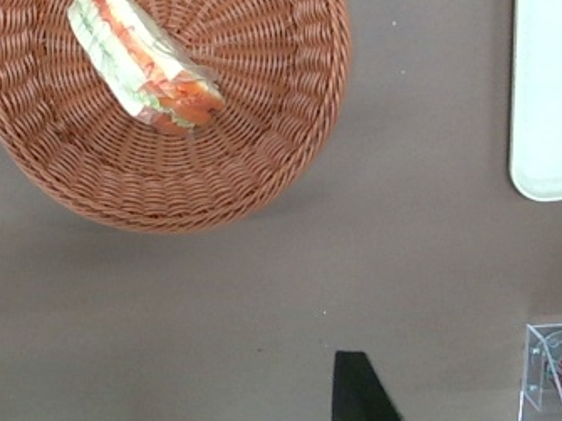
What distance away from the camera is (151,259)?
0.604 m

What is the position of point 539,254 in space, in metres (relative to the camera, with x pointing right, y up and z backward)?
(0.239, -0.039, -0.650)

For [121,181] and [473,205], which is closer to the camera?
[121,181]

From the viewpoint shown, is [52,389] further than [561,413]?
No

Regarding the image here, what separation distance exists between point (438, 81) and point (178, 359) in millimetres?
356

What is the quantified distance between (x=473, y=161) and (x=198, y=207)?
253 millimetres

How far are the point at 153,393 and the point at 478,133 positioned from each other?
396 millimetres

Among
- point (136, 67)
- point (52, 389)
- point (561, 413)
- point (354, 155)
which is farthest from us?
point (561, 413)

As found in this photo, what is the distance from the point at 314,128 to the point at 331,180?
0.289ft

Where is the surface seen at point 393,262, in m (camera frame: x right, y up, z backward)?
(0.103, -0.047, -0.635)

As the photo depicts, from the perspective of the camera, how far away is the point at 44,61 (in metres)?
0.519

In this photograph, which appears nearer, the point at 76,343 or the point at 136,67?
the point at 136,67

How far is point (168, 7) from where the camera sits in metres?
0.515

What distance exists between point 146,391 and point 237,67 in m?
0.333

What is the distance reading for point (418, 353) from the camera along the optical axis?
67.1 centimetres

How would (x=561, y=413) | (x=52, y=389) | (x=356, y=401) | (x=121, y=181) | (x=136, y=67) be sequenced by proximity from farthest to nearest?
(x=561, y=413), (x=52, y=389), (x=121, y=181), (x=136, y=67), (x=356, y=401)

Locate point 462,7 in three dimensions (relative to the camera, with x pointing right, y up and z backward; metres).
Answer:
(0.153, 0.173, -0.563)

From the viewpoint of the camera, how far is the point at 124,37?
45.2 centimetres

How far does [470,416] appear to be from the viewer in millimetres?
702

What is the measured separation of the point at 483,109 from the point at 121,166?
1.060 feet

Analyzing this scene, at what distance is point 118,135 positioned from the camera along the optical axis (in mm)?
547

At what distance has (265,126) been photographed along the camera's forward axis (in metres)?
0.554

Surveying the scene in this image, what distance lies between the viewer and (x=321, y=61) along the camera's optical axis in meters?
0.519
